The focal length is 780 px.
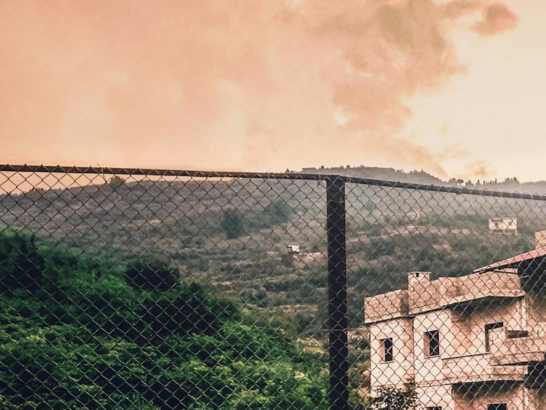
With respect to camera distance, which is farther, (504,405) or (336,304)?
(504,405)

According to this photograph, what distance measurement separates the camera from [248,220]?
6310 centimetres

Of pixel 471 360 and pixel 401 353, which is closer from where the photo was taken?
pixel 471 360

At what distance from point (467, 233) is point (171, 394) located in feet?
146

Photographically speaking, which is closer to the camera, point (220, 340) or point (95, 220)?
point (95, 220)

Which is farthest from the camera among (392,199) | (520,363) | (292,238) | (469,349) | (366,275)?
(292,238)

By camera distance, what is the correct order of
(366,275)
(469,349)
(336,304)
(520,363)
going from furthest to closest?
(366,275), (469,349), (520,363), (336,304)

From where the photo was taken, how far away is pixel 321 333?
45565 mm

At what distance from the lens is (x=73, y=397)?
32.8 metres

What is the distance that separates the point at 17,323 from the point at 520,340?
71.9 feet

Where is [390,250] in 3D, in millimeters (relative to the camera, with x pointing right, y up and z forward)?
(9459, -3657, 62056)

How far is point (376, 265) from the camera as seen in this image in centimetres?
5338

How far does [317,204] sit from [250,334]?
3570 centimetres

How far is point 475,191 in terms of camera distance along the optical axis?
5.29 m

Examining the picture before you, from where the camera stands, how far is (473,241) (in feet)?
220

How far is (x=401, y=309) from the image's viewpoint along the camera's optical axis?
39.1m

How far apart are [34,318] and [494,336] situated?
20783mm

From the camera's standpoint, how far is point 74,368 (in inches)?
1369

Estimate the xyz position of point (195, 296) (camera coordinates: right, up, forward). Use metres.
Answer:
(-3.33, -4.15, 35.63)

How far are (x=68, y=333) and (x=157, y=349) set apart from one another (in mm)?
4032

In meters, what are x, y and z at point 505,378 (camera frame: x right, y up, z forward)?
(9.36, -7.01, 30.22)

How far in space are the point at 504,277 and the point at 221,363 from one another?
48.0ft

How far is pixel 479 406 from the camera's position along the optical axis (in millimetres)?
32847
